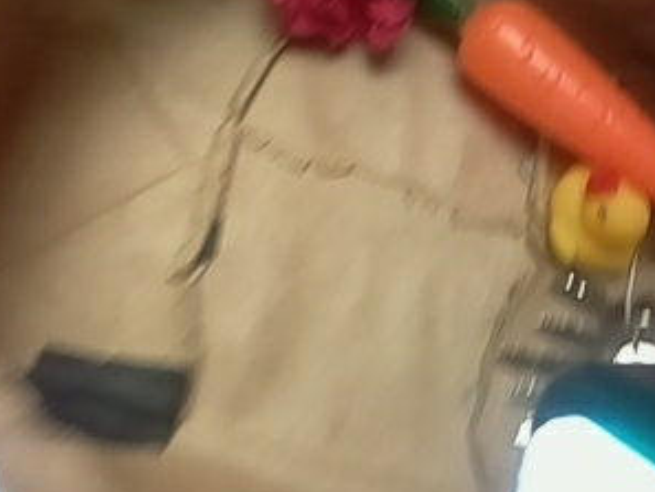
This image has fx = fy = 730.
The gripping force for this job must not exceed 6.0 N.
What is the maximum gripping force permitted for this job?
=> 6.0 N
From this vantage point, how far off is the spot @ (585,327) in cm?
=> Approximately 24.6 centimeters.
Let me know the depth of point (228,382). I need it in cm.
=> Approximately 23.1 centimeters.
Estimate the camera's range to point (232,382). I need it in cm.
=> Approximately 23.1 centimeters.
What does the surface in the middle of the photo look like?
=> It is a tan, paper-like surface with visible creases and folds.
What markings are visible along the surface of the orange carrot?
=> The carrot has a row of short lines or grooves along its surface.
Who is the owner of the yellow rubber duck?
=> The photo cannot show this.
